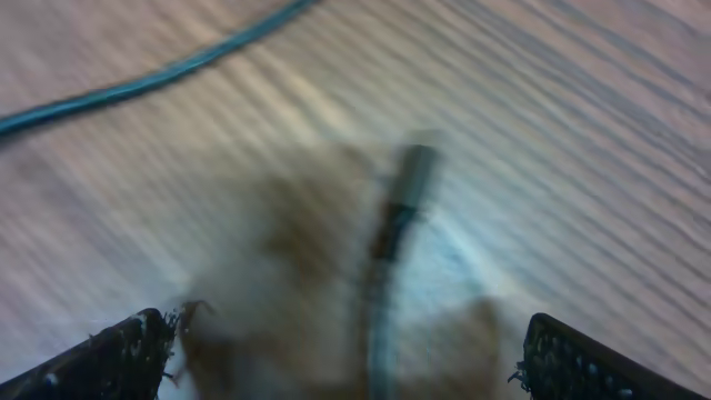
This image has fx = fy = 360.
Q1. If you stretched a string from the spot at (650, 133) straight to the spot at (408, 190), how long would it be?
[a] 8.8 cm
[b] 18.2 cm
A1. [a] 8.8 cm

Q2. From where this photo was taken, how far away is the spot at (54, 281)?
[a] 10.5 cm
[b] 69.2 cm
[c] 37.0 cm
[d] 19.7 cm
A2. [a] 10.5 cm

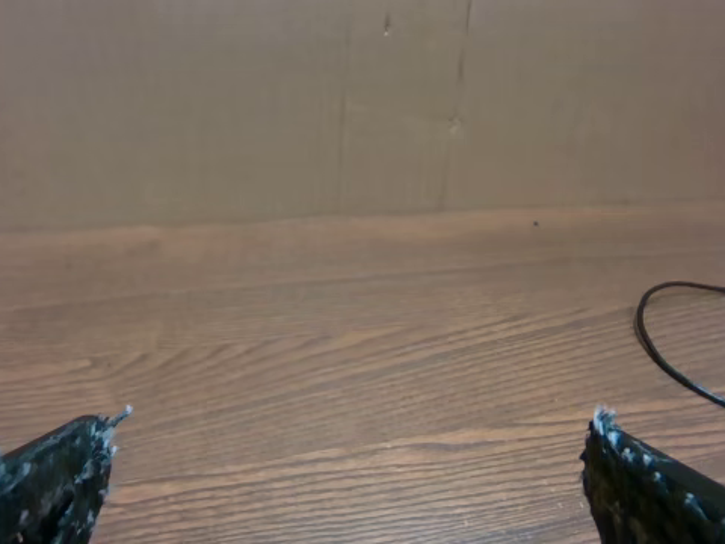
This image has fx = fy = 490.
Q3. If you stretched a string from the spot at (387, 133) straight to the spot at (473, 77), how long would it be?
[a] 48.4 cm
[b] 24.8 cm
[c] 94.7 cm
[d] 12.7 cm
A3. [d] 12.7 cm

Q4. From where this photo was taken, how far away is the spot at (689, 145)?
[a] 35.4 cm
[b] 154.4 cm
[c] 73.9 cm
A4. [c] 73.9 cm

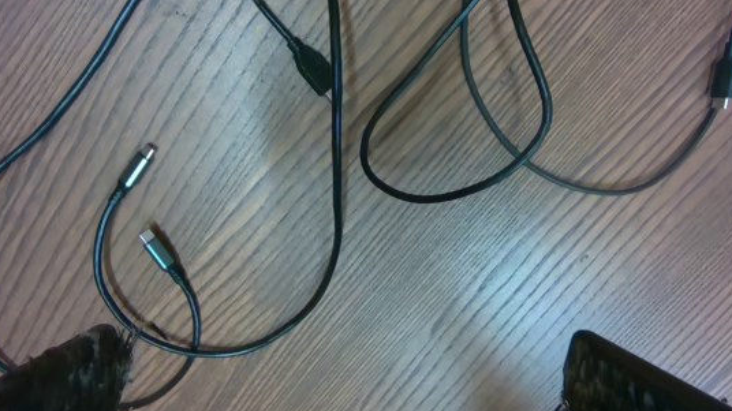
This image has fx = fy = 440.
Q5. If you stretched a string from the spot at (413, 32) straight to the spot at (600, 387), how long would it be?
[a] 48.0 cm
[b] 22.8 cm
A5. [b] 22.8 cm

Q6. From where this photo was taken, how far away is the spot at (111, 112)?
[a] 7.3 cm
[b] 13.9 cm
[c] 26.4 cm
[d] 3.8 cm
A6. [c] 26.4 cm

